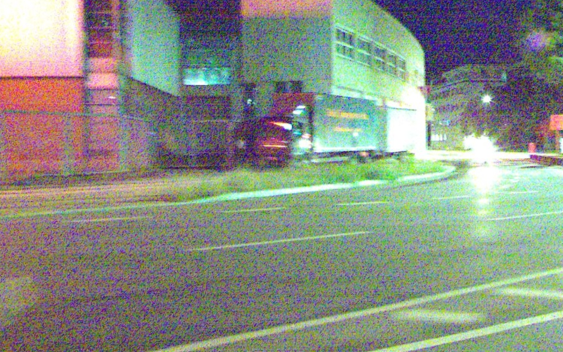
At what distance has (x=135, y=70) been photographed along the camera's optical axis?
29.6 metres

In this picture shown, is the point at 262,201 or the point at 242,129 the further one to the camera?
the point at 242,129

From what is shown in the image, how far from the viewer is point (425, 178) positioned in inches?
836

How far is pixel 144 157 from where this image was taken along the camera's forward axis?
27.9 metres

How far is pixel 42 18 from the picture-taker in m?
26.7

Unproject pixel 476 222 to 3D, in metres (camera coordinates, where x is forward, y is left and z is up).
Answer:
(10.33, -3.47, -0.79)

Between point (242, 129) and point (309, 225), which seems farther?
point (242, 129)

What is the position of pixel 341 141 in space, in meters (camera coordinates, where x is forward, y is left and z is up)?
(31.45, -3.25, 1.79)

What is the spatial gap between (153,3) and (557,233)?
28916 millimetres

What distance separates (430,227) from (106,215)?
5711mm

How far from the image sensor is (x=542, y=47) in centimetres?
3286

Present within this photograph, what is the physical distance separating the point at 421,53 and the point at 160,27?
39418 millimetres

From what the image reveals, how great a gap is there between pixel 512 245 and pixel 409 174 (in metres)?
15.9

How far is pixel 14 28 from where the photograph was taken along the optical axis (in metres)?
26.8

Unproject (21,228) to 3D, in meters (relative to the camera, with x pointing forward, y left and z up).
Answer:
(9.44, 3.95, -0.76)

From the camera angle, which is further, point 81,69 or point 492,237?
point 81,69

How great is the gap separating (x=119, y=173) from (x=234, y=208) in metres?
12.3

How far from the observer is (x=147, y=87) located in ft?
106

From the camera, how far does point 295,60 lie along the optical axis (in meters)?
37.9

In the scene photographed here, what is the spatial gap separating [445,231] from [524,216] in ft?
8.66

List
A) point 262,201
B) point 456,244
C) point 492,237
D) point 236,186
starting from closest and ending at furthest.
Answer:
point 456,244 < point 492,237 < point 262,201 < point 236,186

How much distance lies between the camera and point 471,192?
1569 centimetres

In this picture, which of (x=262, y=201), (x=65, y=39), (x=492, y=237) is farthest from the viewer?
(x=65, y=39)
